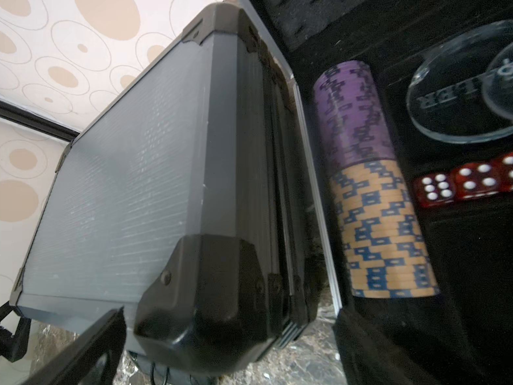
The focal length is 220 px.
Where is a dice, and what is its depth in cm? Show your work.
Position in the image: (476, 176)
Edge pixels: (473, 162), (479, 197)
Size in the image = sqrt((479 - 473)^2 + (197 - 162)^2) = 36 px
Physical size ≈ 1.7 cm
Depth = focal length * physical size / size in the image = 220 * 1.7 / 36 = 10.4 cm
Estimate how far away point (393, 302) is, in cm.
13.2
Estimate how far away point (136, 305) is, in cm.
10.8
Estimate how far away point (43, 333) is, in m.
0.501
